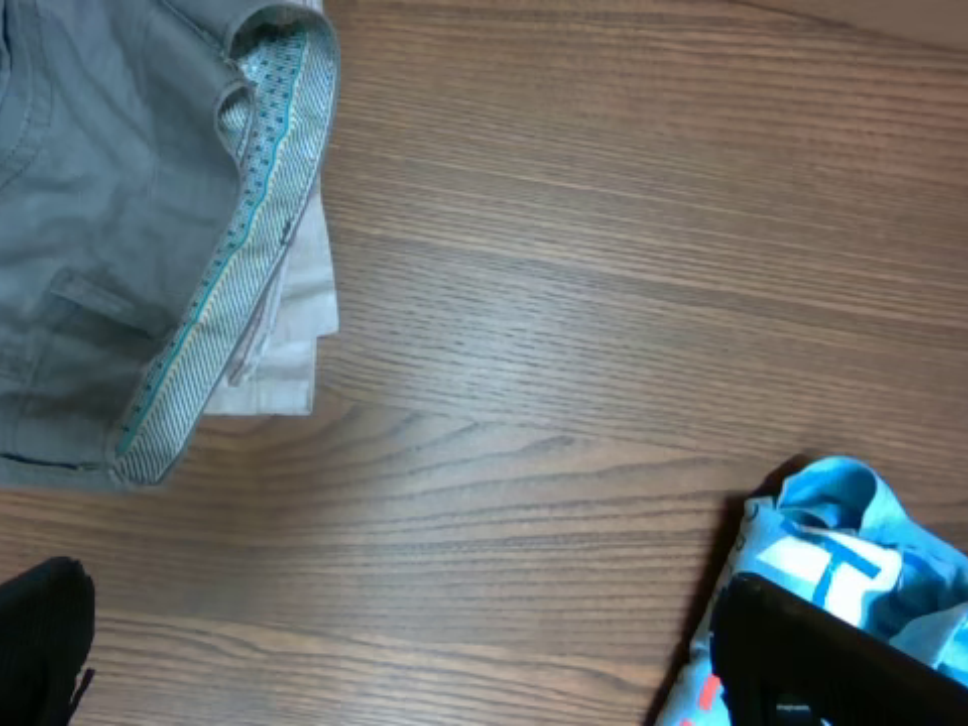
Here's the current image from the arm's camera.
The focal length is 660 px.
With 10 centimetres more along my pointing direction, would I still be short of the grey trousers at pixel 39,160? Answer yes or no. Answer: Yes.
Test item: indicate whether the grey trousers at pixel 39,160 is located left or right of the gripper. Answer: Left.
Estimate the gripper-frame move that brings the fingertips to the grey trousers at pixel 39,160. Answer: 15.1 centimetres left, 3.0 centimetres up, 20.5 centimetres forward.
